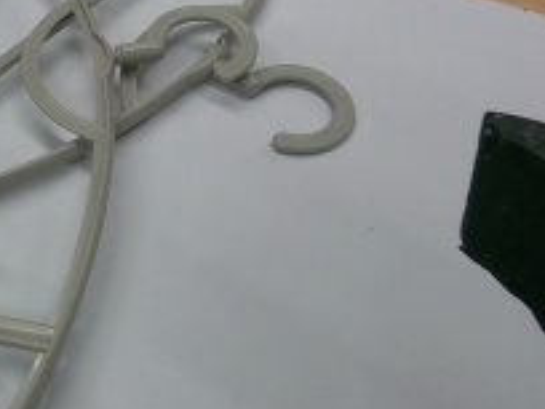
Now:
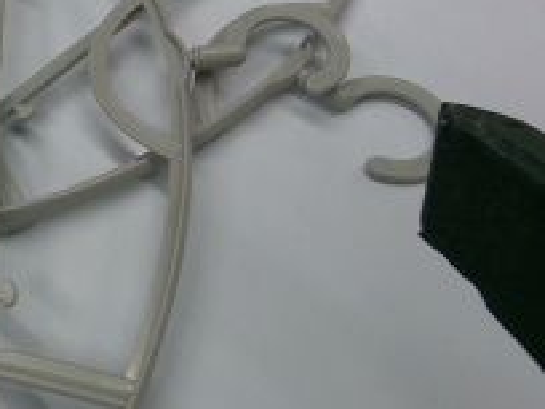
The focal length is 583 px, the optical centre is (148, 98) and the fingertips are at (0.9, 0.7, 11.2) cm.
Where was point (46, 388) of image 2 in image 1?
out of view
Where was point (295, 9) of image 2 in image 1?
[210, 10]
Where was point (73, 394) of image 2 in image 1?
[0, 341]
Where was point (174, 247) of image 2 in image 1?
[95, 214]
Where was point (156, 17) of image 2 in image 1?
[84, 22]
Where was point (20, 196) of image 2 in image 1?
out of view
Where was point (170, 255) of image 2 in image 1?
[91, 221]
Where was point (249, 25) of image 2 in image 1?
[168, 24]
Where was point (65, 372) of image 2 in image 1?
out of view
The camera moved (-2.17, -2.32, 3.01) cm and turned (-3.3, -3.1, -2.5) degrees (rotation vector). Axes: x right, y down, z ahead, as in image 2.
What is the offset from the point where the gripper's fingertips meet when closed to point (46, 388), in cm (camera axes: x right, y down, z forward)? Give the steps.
In image 1: out of view, so can't triangulate
Estimated depth ~ 19.9 cm
Right of the camera = (x - centre x) * depth / focal length = (46 - 148) * 19.9 / 583 = -3.5 cm
Down from the camera = (y - centre y) * depth / focal length = (388 - 98) * 19.9 / 583 = 9.9 cm
From the fingertips = (right, down, depth) - fingertips = (-3.5, 9.9, 19.9) - (0.9, 0.7, 11.2) = (-4.4, 9.2, 8.7) cm
Between the fingers? no
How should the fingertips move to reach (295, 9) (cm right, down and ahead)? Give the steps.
In image 1: (210, 10)
Lens distortion: small
With the camera's turn undone = (210, 10) rotated by (3.3, 3.1, 2.5) degrees = (248, -22)
Parallax in x = 248 - 295 = -47 px
Pixels from centre = 248 - 148 = 100 px
Depth = (focal length * move right - pixels from centre * move ahead) / parallax = (583 * (-2.17) - 100 * 3.01) / (-47) = (-1265.11 - 301) / (-47) = -1566.11 / (-47) = 33.3 cm
Right of the camera = (x - centre x) * depth / focal length = (295 - 148) * 33.3 / 583 = 8.4 cm
Down from the camera = (y - centre y) * depth / focal length = (9 - 98) * 33.3 / 583 = -5.1 cm
From the fingertips = (right, down, depth) - fingertips = (8.4, -5.1, 33.3) - (0.9, 0.7, 11.2) = (7.5, -5.8, 22.1) cm
Between the fingers? no
